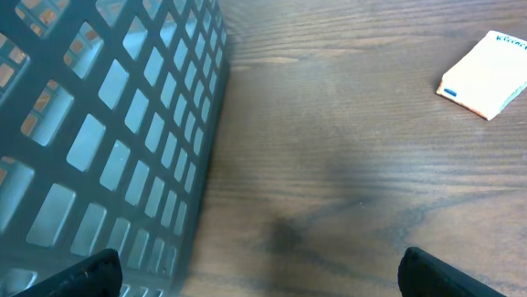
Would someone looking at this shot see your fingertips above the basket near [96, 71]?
No.

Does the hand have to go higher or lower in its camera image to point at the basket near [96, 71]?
Up, in its own frame.

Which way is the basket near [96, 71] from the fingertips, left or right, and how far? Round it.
Roughly 0.08 m left.

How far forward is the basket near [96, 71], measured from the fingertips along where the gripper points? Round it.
0.07 m forward.

